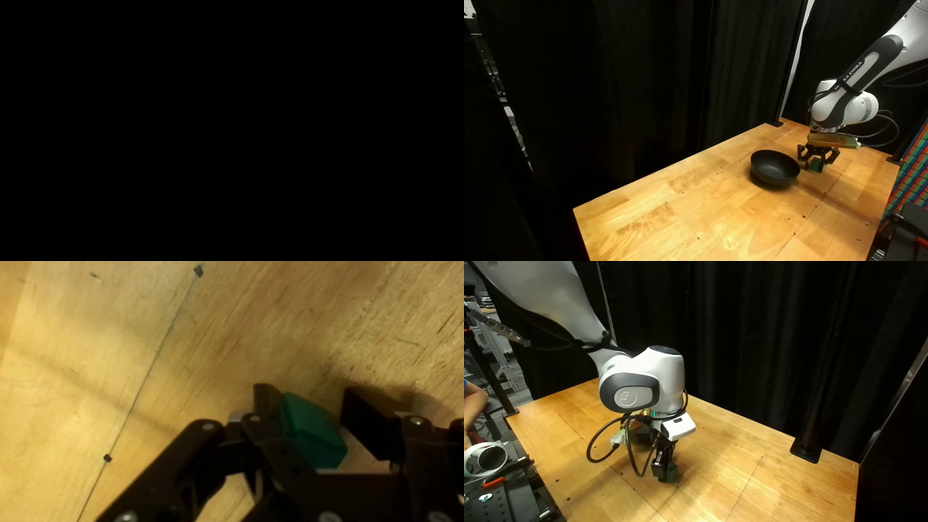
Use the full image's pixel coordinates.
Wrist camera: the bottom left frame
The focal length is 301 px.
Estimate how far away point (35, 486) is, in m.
0.21
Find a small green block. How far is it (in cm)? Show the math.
Position in the image: (311, 425)
Opposite edges: (284, 393), (339, 463)
Apparent span = √((339 − 284)² + (463 − 393)²) = 89 px
Actual span ≈ 4.5 cm
Depth = focal length × actual span ÷ apparent span = 301 × 4.5 ÷ 89 = 15.2 cm
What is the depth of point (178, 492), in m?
0.09
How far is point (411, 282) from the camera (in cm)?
15.1
